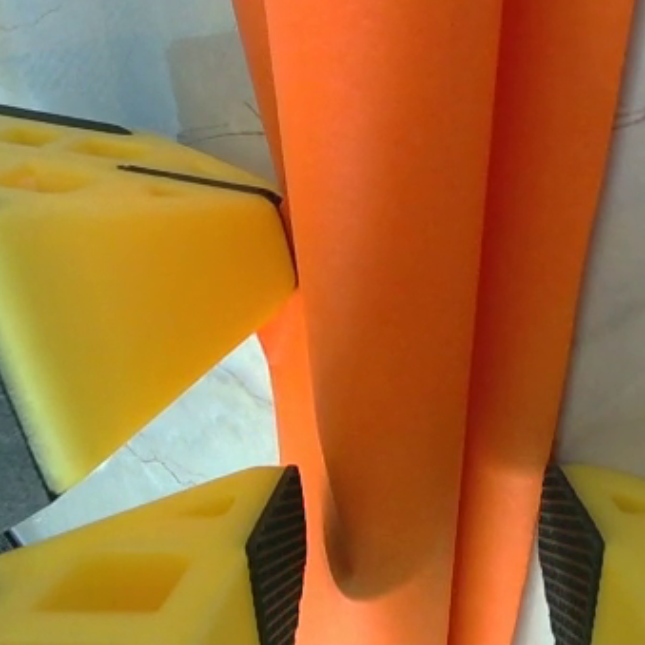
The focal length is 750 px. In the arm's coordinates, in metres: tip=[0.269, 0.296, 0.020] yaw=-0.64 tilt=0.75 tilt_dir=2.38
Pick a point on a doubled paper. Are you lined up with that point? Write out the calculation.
Doubled paper: at (404, 143)
Where the gripper would land if lowered straight down: (423, 503)
Offset right in the image ≈ 0.004 m
Offset up in the image ≈ 0.048 m
Image right, in the arm's axes = (cos(yaw), sin(yaw)) = (cos(-0.64), sin(-0.64)) = (0.802, -0.597)
Image up, in the arm's axes = (-sin(yaw), cos(yaw)) = (0.597, 0.802)
Move = offset right × image right + offset up × image up = 0.004 × (0.802, -0.597) + 0.048 × (0.597, 0.802) = (0.032, 0.036) m
Goal = tip + move = (0.269, 0.296) + (0.032, 0.036) = (0.301, 0.332) m
Distance to move = √(0.032² + 0.036²) = 0.048 m
Lined up (within 0.02 m)? 0.048 ≥ 0.02, so no
